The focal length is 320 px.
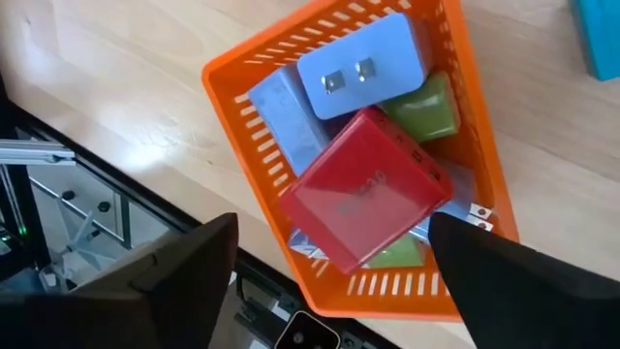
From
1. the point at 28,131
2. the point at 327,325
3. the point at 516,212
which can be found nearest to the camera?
the point at 516,212

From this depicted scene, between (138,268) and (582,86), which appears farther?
(582,86)

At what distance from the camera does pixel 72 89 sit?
0.30 m

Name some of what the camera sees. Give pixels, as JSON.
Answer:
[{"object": "red block", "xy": [363, 184]}, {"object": "orange basket", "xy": [233, 72]}]

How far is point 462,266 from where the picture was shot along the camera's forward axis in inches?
3.46

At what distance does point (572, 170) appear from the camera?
0.15 metres

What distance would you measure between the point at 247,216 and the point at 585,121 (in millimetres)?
226

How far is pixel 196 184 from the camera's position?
0.28 metres

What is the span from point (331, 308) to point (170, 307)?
0.418 feet

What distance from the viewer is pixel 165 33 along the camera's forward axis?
0.734ft

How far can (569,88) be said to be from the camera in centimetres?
13.8

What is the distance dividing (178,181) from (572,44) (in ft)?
0.94

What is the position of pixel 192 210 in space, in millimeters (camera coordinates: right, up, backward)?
(-110, -36, -298)

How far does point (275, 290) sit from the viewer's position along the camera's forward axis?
0.29 metres

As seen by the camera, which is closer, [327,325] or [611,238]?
[611,238]

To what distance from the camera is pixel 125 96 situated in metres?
0.27

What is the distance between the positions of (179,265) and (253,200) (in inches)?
7.42

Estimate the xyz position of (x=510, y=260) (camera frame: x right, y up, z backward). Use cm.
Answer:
(4.6, -2.0, -7.0)
